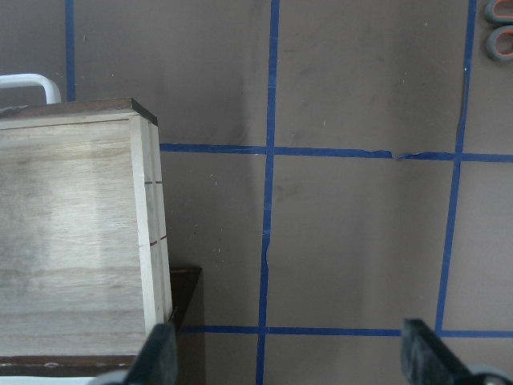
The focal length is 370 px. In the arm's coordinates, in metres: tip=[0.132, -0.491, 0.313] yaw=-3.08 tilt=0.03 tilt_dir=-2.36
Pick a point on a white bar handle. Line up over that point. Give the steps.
White bar handle: pixel (20, 79)
Spot straight below the gripper: (263, 219)
Error right in the picture ~ -0.210 m
Error up in the picture ~ 0.148 m
Picture right, in the arm's axes = (cos(yaw), sin(yaw)) = (cos(-3.08), sin(-3.08)) = (-0.998, -0.062)
Picture up, in the arm's axes = (-sin(yaw), cos(yaw)) = (0.062, -0.998)
Move = error right * picture right + error up * picture up = -0.210 * (-0.998, -0.062) + 0.148 * (0.062, -0.998) = (0.219, -0.135) m
New position = tip + move = (0.132, -0.491) + (0.219, -0.135) = (0.351, -0.626) m
Length of the move = sqrt(0.219**2 + (-0.135)**2) = 0.257 m
Lined up before moving (within 0.02 m)? 0.257 >= 0.02, so no
